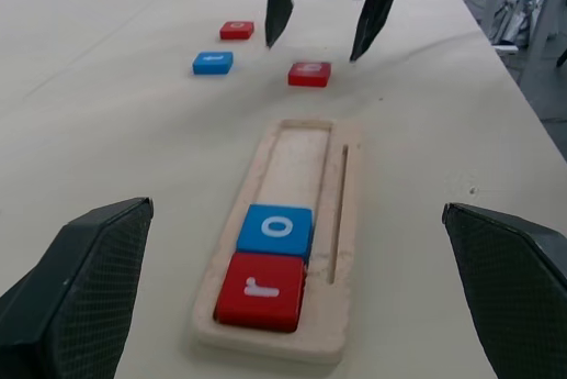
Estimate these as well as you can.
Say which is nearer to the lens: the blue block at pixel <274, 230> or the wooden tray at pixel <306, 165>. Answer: the blue block
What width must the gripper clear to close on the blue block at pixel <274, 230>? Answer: 1.2 inches
